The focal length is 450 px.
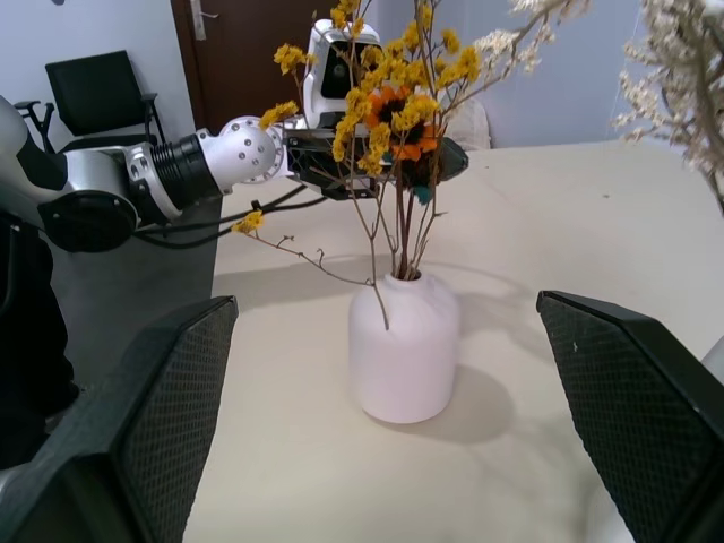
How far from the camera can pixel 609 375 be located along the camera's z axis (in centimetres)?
7.6

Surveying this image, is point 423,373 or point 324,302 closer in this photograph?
point 423,373

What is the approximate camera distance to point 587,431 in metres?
0.082

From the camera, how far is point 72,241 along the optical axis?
33.7cm

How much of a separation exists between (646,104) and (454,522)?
0.222 metres

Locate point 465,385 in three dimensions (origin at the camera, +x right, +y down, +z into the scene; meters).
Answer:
(0.082, 0.087, 0.331)

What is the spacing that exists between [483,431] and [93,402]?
0.282 m

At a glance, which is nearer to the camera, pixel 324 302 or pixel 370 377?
pixel 370 377

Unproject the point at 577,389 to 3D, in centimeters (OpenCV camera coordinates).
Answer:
(4.3, 2.4, 8.6)

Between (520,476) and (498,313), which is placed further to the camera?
(498,313)

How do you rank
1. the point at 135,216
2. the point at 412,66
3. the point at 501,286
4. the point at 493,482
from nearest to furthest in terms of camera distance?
the point at 412,66 → the point at 493,482 → the point at 135,216 → the point at 501,286

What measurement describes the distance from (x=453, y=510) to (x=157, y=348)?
23.6cm

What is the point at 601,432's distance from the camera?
0.256 ft

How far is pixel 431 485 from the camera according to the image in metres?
0.264

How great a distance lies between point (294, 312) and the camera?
1.332 ft

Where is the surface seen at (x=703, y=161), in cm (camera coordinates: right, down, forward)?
(11.7, -3.6, 14.8)

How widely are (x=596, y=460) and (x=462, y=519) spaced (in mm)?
198

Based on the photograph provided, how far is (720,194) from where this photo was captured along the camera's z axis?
15.0 cm

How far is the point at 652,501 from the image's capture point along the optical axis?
0.216ft

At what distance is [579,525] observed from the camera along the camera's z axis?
0.796 ft

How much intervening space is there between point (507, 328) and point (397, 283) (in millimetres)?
162

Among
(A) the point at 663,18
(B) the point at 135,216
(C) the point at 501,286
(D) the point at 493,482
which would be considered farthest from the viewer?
(C) the point at 501,286
